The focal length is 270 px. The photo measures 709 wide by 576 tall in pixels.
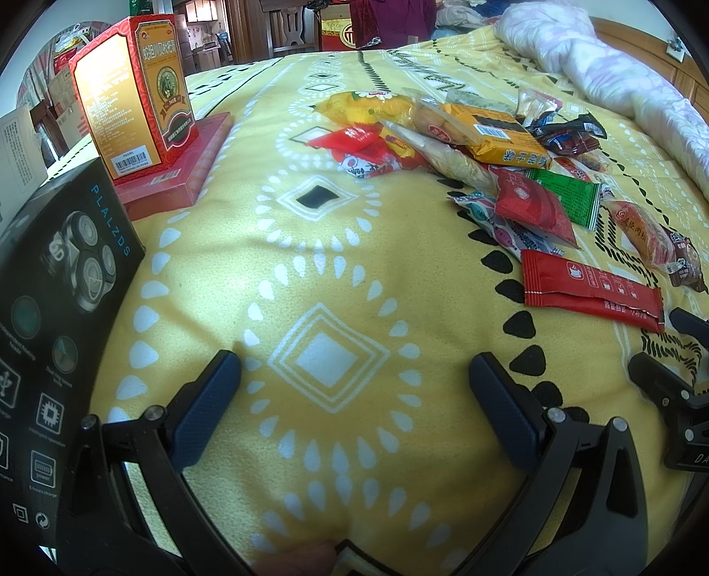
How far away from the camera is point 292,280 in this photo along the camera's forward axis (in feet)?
0.397

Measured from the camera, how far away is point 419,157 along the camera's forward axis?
16.9cm

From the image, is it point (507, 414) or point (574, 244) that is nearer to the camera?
point (507, 414)

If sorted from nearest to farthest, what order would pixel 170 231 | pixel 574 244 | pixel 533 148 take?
pixel 574 244, pixel 170 231, pixel 533 148

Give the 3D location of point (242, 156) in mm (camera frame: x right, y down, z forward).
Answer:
(-91, -109, 202)

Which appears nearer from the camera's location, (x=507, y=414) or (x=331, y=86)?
(x=507, y=414)

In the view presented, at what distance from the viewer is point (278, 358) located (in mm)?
100

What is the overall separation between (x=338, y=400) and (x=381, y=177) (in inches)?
5.56

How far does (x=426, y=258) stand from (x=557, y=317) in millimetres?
75

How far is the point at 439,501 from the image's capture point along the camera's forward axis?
6.8 centimetres

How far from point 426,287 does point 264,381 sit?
0.257 feet

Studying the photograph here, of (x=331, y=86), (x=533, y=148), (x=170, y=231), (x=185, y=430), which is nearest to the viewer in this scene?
(x=185, y=430)

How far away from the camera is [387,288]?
0.390 feet

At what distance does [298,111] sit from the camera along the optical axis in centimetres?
26.3

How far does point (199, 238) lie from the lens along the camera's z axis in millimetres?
139

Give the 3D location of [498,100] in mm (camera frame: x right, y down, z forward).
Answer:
(248, -308, 331)

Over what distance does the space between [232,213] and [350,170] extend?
0.267 feet

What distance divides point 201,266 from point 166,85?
0.171 meters

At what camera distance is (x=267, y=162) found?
0.622 feet

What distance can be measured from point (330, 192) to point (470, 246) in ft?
0.289

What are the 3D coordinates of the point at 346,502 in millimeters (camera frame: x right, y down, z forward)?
(-1, 72, 69)

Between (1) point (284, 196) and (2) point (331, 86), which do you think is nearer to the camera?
(1) point (284, 196)

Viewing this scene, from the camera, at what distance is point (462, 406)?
3.45 inches
